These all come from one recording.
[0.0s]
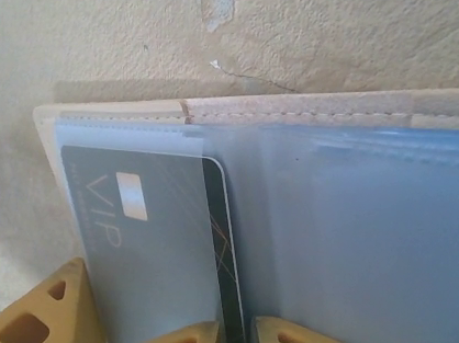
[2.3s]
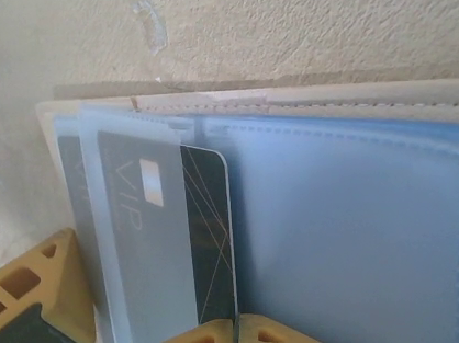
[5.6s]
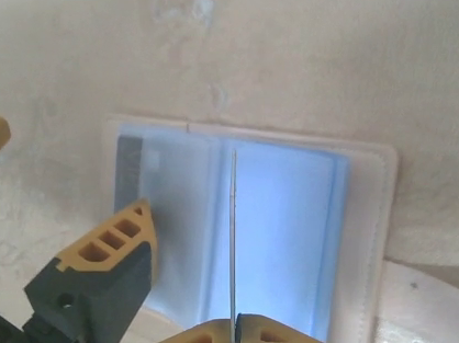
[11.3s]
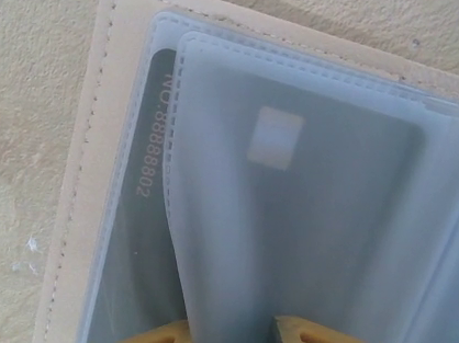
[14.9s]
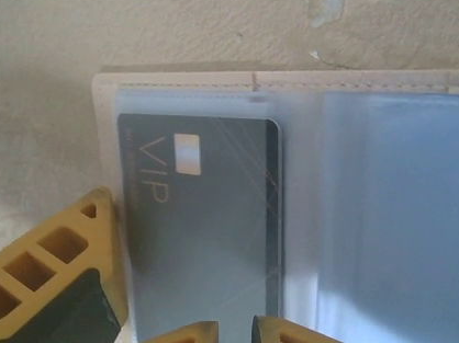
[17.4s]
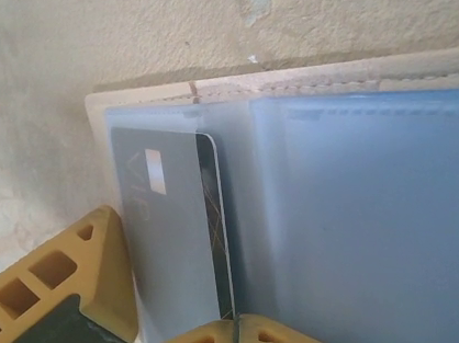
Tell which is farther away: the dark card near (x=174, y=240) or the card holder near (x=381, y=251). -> the dark card
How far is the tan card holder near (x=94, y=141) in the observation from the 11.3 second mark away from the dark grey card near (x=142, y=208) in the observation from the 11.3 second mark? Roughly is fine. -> 0.02 m
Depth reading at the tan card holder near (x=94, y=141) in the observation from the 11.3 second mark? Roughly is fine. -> 0.10 m
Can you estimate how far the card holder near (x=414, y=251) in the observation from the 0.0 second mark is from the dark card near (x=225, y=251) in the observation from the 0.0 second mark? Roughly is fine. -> 0.04 m
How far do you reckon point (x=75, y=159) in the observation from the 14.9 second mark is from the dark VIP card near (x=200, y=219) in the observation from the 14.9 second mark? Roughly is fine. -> 0.06 m
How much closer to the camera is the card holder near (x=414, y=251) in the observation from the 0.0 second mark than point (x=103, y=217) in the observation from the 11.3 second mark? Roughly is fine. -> 0.04 m
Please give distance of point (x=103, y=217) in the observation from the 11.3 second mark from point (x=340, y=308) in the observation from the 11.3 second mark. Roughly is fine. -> 0.06 m
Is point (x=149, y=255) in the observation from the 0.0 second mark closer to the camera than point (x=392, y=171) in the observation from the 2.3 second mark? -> no
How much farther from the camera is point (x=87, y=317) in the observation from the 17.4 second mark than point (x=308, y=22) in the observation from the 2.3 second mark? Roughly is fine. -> 0.04 m
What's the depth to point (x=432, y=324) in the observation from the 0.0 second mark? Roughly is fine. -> 0.06 m
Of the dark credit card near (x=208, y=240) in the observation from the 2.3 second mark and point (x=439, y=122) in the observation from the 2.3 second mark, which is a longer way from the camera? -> the dark credit card near (x=208, y=240) in the observation from the 2.3 second mark
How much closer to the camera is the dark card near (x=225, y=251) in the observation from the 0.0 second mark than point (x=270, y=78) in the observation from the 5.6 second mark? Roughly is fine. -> 0.10 m
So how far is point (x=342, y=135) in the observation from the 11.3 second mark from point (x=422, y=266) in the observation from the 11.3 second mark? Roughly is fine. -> 0.03 m
